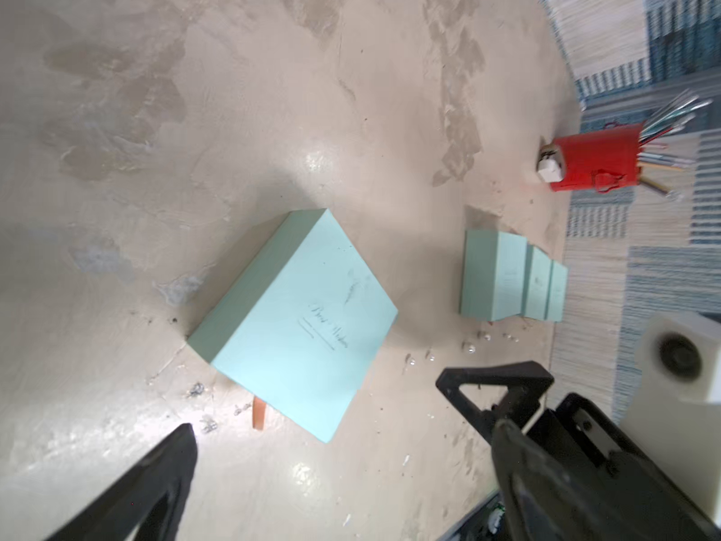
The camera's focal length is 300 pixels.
> Length of the straight line joining point [625, 443] and the floor at [349, 140], in cm?
24.8 centimetres
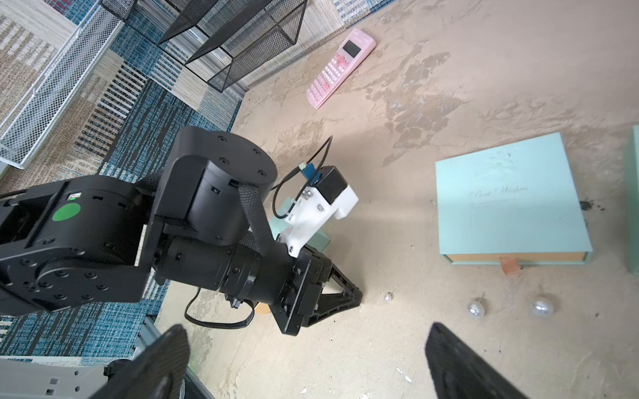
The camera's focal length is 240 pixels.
> Length of the straight line joining point [558, 290] and the script lettering at [514, 191], in cm?
7.8 centimetres
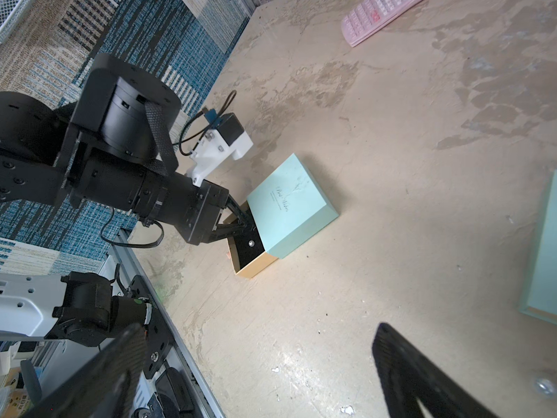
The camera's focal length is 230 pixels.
> Length of the straight line joining point [258, 120] and the tan drawer at [255, 268], in cm?
27.9 centimetres
